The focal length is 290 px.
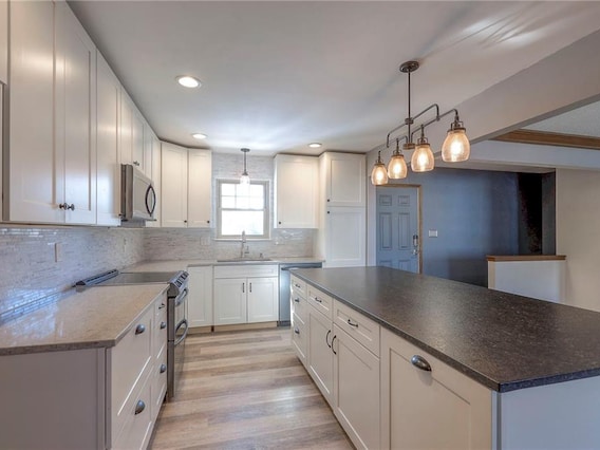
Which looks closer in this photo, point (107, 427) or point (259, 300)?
point (107, 427)

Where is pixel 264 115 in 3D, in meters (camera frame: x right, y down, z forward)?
(-0.33, -1.02, 2.73)

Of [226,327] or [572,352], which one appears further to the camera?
[226,327]

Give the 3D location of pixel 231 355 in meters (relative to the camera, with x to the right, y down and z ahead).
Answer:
(-0.70, 1.34, 3.02)

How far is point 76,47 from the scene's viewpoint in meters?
1.44

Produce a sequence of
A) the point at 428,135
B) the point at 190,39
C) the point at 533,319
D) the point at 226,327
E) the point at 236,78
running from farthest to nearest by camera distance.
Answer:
1. the point at 226,327
2. the point at 428,135
3. the point at 236,78
4. the point at 190,39
5. the point at 533,319

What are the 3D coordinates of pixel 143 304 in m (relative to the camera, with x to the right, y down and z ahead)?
(-0.86, 0.44, 1.62)

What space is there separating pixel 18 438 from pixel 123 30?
1858 mm

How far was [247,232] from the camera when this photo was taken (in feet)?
14.4

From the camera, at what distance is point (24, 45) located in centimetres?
106

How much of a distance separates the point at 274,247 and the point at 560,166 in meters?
3.79

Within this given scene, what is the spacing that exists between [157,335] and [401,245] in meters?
3.88

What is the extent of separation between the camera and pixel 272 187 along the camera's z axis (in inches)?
173

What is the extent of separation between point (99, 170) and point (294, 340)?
87.0 inches

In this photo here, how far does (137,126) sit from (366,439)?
111 inches

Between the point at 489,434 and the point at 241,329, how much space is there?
3.34 m

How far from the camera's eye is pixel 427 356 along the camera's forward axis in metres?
1.09

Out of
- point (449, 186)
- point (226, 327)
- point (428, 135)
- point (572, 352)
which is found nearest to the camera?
point (572, 352)

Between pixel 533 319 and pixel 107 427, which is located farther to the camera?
pixel 533 319

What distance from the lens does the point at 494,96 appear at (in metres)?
2.11

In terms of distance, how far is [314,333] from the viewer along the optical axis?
7.64ft

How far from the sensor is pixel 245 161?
13.8ft

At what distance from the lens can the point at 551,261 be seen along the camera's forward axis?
13.9 feet
